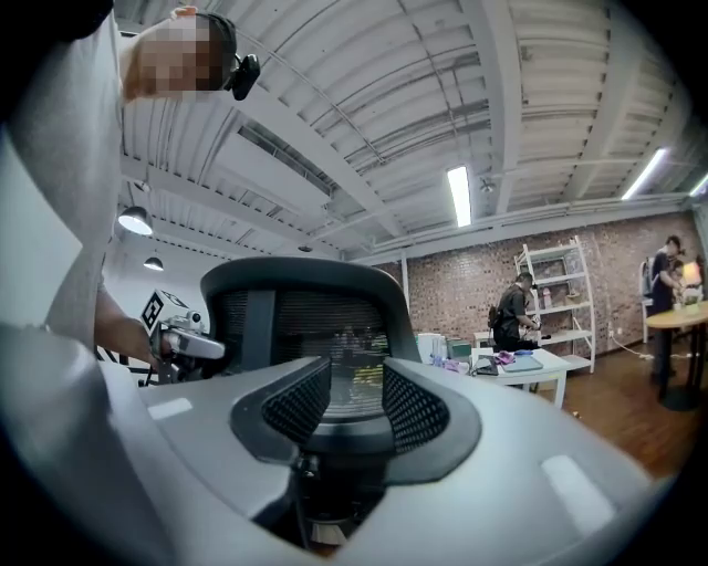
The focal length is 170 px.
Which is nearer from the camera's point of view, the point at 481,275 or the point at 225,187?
the point at 225,187

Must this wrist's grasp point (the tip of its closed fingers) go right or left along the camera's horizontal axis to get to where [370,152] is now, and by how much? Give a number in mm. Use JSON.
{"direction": "right", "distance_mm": 193}

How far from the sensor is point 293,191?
2017 millimetres

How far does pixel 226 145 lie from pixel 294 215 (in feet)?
6.07

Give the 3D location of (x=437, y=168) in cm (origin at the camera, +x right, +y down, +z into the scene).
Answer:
(113.5, -151.6, 191.6)

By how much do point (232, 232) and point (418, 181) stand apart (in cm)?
412.8

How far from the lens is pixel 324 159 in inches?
64.74

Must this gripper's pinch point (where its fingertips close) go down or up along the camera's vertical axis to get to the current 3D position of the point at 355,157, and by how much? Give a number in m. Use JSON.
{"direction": "up", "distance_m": 1.580}

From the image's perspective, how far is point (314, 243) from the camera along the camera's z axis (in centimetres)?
399.5

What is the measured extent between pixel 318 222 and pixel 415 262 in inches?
86.82

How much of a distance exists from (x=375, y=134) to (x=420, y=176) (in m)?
0.93

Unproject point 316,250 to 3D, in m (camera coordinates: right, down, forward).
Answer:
(-0.938, -0.706, 4.050)

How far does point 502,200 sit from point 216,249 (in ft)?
19.97

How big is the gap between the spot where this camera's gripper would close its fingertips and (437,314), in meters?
3.33

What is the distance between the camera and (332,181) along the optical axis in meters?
2.22

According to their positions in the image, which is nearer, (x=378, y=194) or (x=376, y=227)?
(x=378, y=194)

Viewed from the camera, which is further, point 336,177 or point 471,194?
point 471,194

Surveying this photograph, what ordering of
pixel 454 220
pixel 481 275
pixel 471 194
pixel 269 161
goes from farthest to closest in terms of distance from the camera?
pixel 454 220 > pixel 481 275 > pixel 471 194 > pixel 269 161

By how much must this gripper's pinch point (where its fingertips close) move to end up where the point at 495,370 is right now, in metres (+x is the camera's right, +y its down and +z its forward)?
(0.810, 0.476, 0.612)

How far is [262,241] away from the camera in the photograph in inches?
158.85

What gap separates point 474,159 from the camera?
165.3cm

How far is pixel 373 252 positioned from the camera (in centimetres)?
382.6

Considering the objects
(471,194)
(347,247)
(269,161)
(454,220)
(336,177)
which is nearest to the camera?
(269,161)

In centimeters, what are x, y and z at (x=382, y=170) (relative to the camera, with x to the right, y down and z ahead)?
(37.4, -147.8, 204.0)

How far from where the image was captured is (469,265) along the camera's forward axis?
9.115ft

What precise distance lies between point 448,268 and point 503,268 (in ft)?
3.39

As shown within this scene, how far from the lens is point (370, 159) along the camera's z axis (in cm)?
186.6
